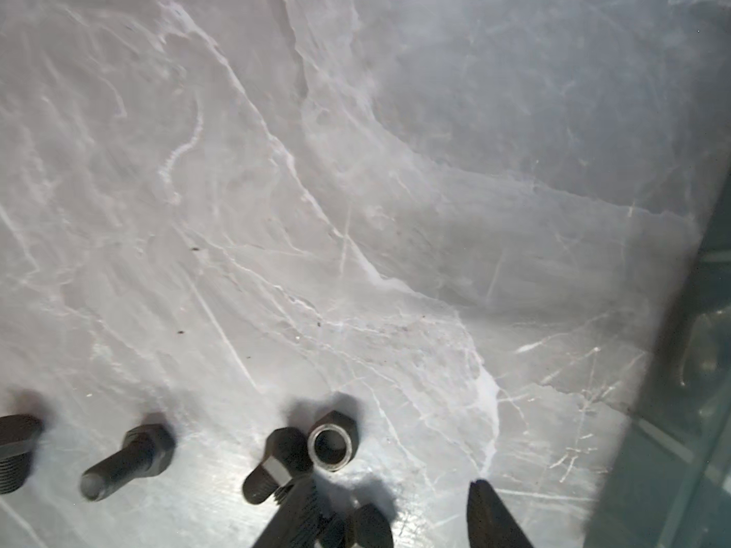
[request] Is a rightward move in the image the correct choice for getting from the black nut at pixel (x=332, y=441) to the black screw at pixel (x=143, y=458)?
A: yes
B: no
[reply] B
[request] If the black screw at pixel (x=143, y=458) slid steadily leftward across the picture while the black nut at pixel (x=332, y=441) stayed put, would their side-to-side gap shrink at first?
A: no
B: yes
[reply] A
